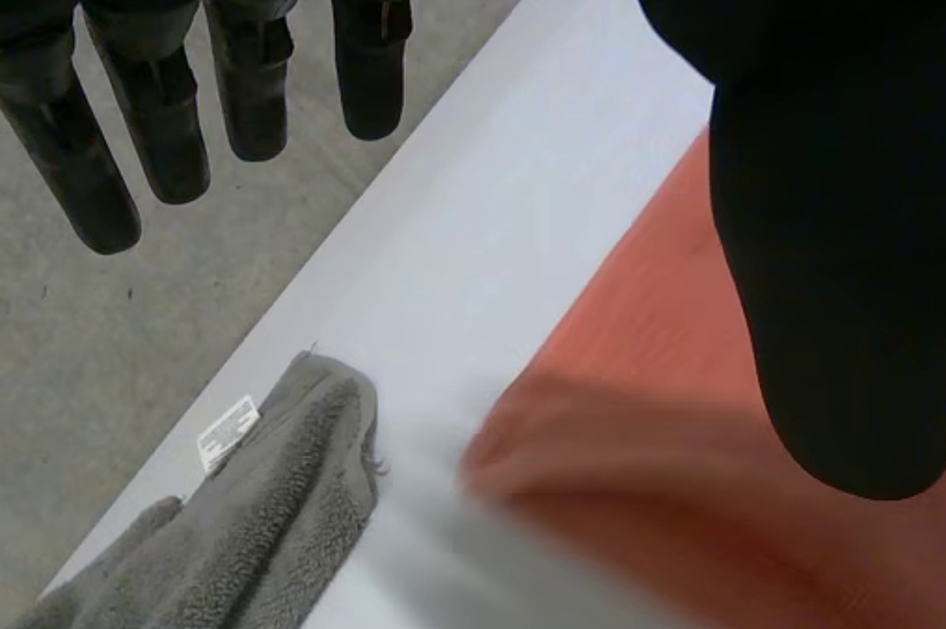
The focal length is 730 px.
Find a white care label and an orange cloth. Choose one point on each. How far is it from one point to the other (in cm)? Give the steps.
White care label: at (229, 430), depth ~ 42.2 cm
Orange cloth: at (630, 441), depth ~ 21.0 cm
Offset across the image ~ 16.3 cm
Depth offset = 42.2 - 21.0 = 21.2 cm
Distance = sqrt(offset across the image**2 + depth offset**2) = sqrt(16.3**2 + 21.2**2) = 26.7 cm
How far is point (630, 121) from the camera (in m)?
0.341
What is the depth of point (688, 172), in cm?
27.7
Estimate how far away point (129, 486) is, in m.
0.634
